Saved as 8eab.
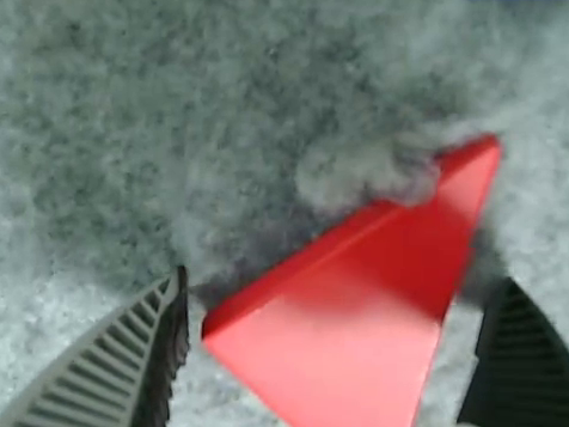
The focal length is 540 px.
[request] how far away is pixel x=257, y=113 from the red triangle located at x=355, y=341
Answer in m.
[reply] Roughly 0.057 meters.
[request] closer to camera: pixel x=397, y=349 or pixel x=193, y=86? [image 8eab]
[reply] Pixel x=193, y=86 is nearer.
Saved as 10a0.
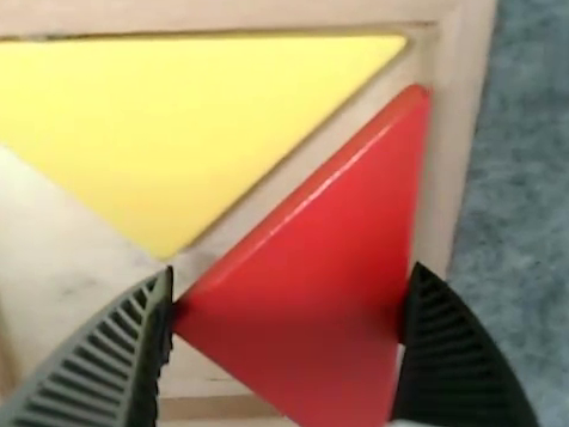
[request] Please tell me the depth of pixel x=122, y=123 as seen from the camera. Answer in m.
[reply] It's roughly 0.108 meters from the lens.
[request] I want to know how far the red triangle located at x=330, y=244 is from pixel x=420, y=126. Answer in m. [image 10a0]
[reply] approx 0.030 meters
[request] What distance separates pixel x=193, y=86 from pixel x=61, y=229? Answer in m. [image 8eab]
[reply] That's roughly 0.043 meters.
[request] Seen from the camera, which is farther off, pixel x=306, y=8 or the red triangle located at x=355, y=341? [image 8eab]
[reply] The red triangle located at x=355, y=341 is deeper.
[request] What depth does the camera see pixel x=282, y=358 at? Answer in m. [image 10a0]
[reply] Roughly 0.125 meters from the viewpoint.
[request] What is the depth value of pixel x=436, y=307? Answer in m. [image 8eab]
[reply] Around 0.123 meters.
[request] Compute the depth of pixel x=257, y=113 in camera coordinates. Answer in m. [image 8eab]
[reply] Around 0.107 meters.
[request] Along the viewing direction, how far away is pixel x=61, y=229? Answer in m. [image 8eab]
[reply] Roughly 0.115 meters.
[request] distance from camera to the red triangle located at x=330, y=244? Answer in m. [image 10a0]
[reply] Maybe 0.114 meters.
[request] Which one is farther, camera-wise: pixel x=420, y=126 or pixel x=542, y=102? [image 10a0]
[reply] It's pixel x=542, y=102.
